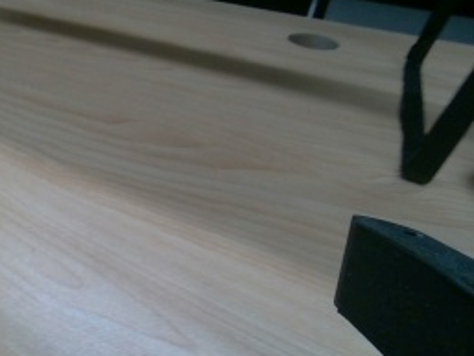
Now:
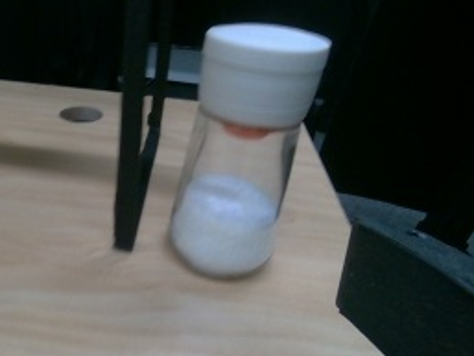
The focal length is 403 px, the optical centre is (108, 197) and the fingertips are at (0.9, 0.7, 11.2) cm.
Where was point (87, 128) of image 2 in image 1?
[326, 55]
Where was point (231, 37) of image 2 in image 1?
out of view
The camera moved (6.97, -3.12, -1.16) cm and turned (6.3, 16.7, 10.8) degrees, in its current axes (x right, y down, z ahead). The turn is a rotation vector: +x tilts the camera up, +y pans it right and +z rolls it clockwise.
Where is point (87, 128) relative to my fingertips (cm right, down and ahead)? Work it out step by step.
Match in image 1: (326, 55)
Lens distortion: small
Corrected for the turn = (326, 55) rotated by (-6.3, -16.7, -10.8) degrees = (166, 91)
Disparity in x = 166 - 87 = 79 px
Pixels from centre = 166 - 108 = 58 px
Depth = (focal length · move right - pixels from centre · move ahead) / disparity = (403 · 6.97 - 58 · (-1.16)) / 79 = (2808.91 - (-67.28)) / 79 = 2876.19 / 79 = 36.4 cm
Right of the camera = (x - centre x) · depth / focal length = (87 - 108) · 36.4 / 403 = -1.9 cm
Down from the camera = (y - centre y) · depth / focal length = (128 - 197) · 36.4 / 403 = -6.2 cm
From the fingertips = (right, down, depth) - fingertips = (-1.9, -6.2, 36.4) - (0.9, 0.7, 11.2) = (-2.8, -6.9, 25.2) cm
Between the fingers? no
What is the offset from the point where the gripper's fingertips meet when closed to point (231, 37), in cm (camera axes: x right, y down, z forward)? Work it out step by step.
Match in image 1: out of view, so can't triangulate
Estimated depth ≈ 17.3 cm
Right of the camera = (x - centre x) · depth / focal length = (231 - 108) · 17.3 / 403 = 5.3 cm
Down from the camera = (y - centre y) · depth / focal length = (37 - 197) · 17.3 / 403 = -6.9 cm
From the fingertips = (right, down, depth) - fingertips = (5.3, -6.9, 17.3) - (0.9, 0.7, 11.2) = (4.4, -7.6, 6.1) cm
Between the fingers? no
